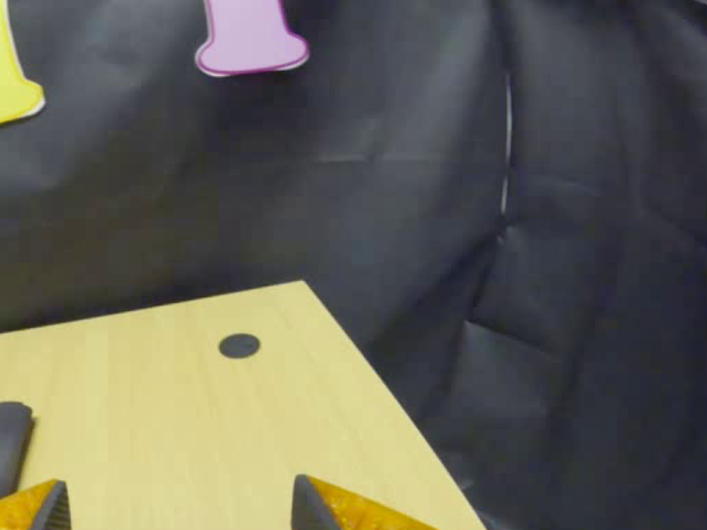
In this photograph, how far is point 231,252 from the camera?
0.685m

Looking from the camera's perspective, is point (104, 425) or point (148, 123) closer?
point (104, 425)

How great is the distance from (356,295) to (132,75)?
54.0 cm

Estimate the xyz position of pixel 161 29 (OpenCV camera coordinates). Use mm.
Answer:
(-215, -368, 482)

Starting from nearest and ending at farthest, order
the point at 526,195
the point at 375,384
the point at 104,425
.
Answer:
the point at 104,425 < the point at 375,384 < the point at 526,195

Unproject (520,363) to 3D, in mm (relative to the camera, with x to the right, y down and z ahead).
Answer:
(382, 218, 906)

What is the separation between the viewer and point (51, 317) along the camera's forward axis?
0.579m

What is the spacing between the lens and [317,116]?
2.126ft

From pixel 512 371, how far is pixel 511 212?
1.237 ft

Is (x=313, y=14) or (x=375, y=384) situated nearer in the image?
(x=375, y=384)

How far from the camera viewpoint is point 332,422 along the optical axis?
1.435 ft

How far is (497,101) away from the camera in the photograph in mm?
749

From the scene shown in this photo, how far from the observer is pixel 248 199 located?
25.89 inches

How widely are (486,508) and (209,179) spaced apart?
1.115 metres

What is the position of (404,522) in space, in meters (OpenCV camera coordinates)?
(0.023, 0.082, 0.112)

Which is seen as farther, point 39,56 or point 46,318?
point 46,318

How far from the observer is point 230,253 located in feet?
2.248

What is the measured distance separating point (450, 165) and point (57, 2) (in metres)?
0.667

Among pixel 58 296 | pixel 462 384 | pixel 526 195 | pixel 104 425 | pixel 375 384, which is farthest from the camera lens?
pixel 462 384

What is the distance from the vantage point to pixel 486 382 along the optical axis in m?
0.966

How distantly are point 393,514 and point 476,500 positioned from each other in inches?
45.18

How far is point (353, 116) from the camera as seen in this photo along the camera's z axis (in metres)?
0.674

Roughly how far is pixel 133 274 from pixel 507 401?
2.766 feet
